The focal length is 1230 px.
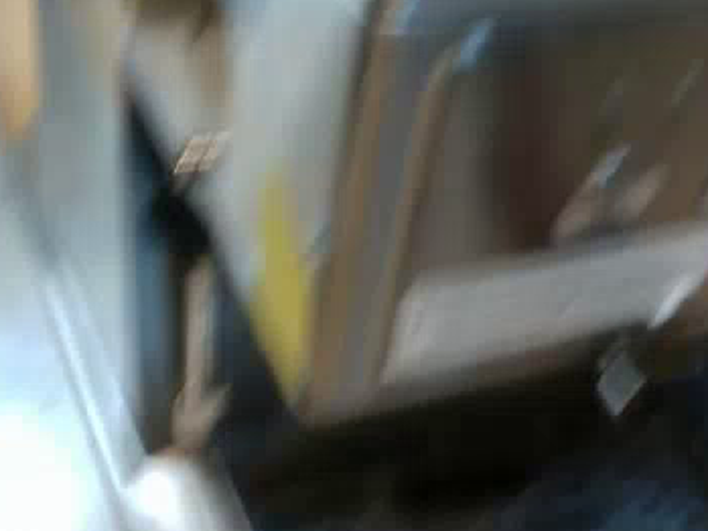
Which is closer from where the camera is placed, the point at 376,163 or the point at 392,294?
the point at 376,163

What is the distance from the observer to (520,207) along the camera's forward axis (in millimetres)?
197

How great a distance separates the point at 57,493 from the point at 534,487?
161mm

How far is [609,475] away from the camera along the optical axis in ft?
1.424

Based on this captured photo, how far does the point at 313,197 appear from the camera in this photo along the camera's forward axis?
19.6cm

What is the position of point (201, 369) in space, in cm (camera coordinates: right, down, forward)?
(-4.6, 3.2, 37.8)

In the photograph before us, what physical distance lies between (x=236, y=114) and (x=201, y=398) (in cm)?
17.7

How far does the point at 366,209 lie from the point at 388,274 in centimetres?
1.6

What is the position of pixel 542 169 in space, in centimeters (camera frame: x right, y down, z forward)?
(3.0, -1.5, 19.2)

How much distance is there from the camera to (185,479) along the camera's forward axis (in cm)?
41.2

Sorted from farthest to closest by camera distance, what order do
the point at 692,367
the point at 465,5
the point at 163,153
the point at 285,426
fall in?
the point at 285,426 > the point at 163,153 > the point at 692,367 > the point at 465,5

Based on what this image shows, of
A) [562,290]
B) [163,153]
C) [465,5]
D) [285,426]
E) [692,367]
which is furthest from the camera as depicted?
[285,426]

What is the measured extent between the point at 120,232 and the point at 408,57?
0.598 ft

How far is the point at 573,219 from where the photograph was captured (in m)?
0.205

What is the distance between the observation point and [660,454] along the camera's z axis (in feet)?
0.918

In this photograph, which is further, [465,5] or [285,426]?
[285,426]

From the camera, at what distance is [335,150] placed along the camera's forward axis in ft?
0.605

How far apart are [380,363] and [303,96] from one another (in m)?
0.051

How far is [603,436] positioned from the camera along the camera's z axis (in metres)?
0.445

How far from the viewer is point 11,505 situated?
0.403 metres

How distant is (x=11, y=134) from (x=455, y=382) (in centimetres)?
34.9

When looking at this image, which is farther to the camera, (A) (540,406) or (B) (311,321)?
(A) (540,406)

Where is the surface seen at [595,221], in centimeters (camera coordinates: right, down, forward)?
(4.1, -0.8, 20.8)
